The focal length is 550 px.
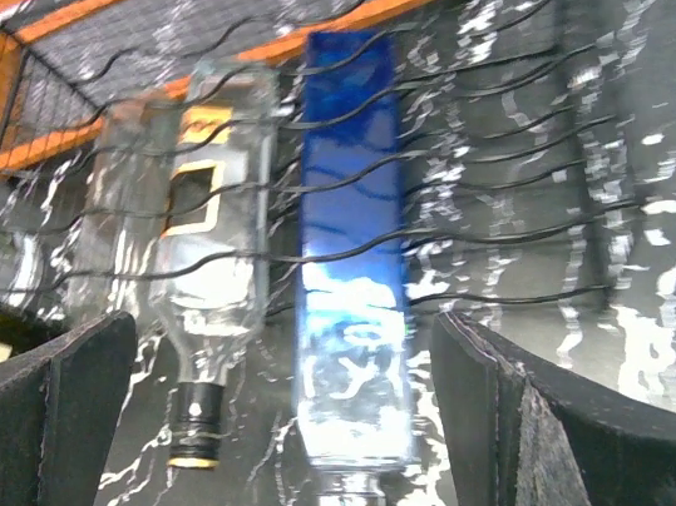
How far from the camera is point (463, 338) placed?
124 millimetres

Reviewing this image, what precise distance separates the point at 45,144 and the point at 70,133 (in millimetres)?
28

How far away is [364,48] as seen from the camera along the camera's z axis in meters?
0.360

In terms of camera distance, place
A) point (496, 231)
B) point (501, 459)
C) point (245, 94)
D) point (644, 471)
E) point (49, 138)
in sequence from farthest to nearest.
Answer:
point (49, 138) → point (245, 94) → point (496, 231) → point (501, 459) → point (644, 471)

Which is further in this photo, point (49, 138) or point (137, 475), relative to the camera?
point (49, 138)

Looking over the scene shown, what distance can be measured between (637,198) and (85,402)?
0.337 meters

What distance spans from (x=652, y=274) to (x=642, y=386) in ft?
0.216

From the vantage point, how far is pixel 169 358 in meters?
0.397

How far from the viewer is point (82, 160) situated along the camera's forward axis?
50.3cm

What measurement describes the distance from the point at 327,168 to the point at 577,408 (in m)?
0.263

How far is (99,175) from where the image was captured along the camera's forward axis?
1.333 ft

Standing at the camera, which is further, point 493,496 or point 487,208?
point 487,208

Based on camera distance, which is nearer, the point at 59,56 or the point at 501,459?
the point at 501,459

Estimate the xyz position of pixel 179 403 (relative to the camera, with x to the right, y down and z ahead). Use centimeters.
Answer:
(-9.1, 8.7, 30.7)

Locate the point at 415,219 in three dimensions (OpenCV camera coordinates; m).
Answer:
(0.053, -0.023, 0.381)

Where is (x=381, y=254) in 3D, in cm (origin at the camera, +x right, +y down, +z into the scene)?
(2.4, 0.1, 30.2)

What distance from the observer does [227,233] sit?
1.086 ft

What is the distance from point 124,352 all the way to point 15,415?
0.054 metres

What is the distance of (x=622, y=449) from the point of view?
2.50 inches

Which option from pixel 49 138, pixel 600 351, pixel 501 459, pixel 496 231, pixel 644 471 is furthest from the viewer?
pixel 49 138

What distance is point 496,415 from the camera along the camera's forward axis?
10.3 centimetres

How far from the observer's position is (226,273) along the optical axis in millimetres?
323

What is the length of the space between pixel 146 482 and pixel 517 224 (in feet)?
1.002
